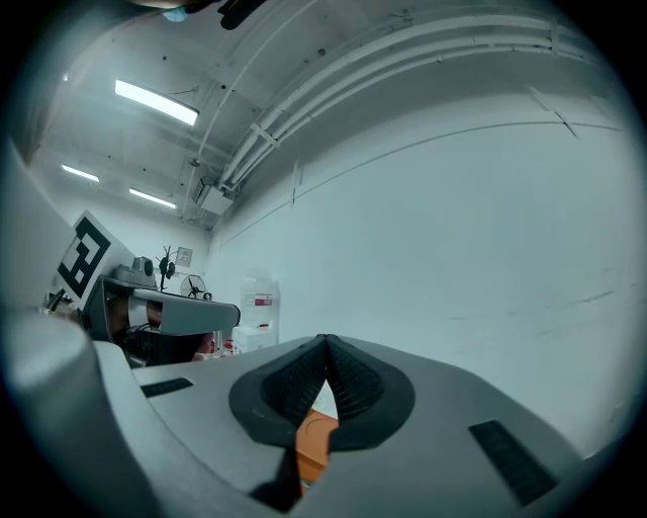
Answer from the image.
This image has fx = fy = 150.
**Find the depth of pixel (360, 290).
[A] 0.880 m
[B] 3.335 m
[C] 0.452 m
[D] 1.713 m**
[A] 0.880 m

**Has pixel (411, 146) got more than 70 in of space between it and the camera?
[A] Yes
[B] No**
[B] No

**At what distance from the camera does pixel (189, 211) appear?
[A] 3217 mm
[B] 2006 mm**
[A] 3217 mm

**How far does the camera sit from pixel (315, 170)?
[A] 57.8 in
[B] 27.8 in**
[A] 57.8 in

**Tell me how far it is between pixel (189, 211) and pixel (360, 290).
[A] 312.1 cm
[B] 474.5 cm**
[B] 474.5 cm

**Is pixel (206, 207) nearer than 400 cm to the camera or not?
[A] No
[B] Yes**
[B] Yes

